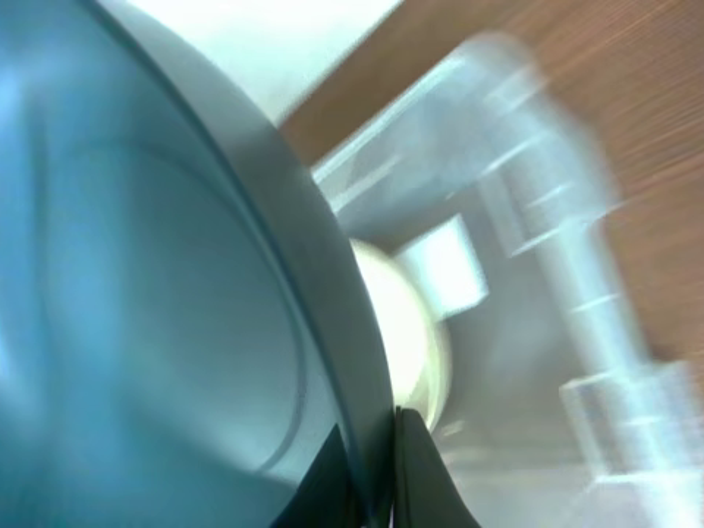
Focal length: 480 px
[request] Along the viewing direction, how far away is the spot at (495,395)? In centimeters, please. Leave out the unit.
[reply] 38.7
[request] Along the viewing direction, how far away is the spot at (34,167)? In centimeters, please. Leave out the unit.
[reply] 14.0
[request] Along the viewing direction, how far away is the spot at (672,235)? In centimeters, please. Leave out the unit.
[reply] 28.8
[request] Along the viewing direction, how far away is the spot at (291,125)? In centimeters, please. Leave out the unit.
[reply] 55.0
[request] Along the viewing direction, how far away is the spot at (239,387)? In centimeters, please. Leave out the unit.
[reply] 13.9
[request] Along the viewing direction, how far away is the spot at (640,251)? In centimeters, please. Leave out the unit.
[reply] 30.1
